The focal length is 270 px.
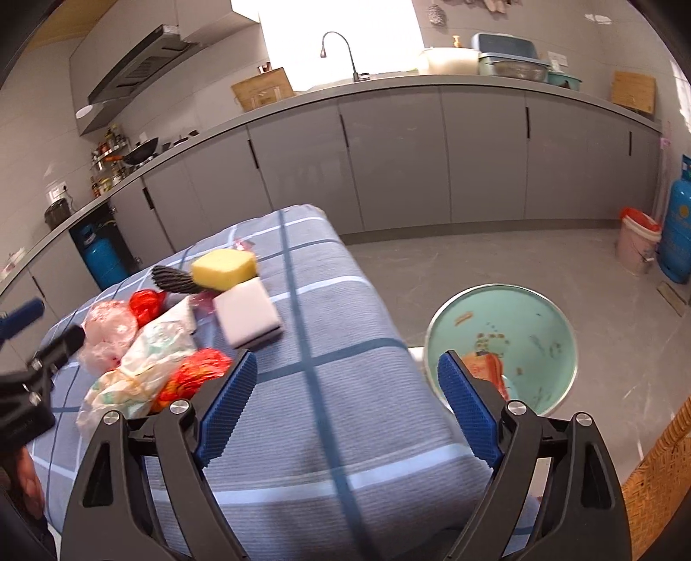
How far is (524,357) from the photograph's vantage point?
38.1 cm

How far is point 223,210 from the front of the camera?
1280 mm

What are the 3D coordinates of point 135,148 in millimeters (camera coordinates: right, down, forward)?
(-1435, -920, 1208)

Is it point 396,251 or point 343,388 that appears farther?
point 396,251

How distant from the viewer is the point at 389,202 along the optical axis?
1.169 meters

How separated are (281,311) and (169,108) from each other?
216.1cm

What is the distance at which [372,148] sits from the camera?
1023 mm

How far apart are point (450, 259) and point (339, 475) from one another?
109.8cm

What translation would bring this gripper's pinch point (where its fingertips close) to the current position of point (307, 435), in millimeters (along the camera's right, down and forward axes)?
(-27, 67, 30)

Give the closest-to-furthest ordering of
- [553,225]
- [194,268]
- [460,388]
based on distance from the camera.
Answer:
[460,388] < [194,268] < [553,225]

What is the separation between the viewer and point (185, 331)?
224 mm

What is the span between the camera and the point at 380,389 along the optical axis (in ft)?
0.589

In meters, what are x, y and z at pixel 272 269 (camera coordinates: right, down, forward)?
(-0.098, -0.018, 0.347)

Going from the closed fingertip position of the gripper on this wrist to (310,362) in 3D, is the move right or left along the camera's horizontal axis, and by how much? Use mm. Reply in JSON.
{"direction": "left", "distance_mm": 31}

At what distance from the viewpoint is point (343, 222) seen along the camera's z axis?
4.144 feet

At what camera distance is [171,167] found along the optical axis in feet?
3.711

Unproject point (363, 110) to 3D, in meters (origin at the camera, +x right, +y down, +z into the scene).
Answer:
(0.069, -0.705, 0.919)

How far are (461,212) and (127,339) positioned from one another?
128.3 centimetres

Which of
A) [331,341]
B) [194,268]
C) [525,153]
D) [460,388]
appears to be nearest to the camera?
[460,388]

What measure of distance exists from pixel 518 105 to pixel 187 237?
1.892 m

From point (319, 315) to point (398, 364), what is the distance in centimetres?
9.6

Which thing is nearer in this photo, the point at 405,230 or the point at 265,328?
the point at 265,328

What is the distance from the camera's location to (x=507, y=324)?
389 millimetres

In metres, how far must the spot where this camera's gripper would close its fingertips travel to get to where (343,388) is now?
0.070

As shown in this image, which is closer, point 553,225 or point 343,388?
point 343,388

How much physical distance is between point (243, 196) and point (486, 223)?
1.213 m

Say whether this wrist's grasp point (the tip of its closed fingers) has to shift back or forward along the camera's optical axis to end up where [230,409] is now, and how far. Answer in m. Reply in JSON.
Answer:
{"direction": "back", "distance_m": 0.047}
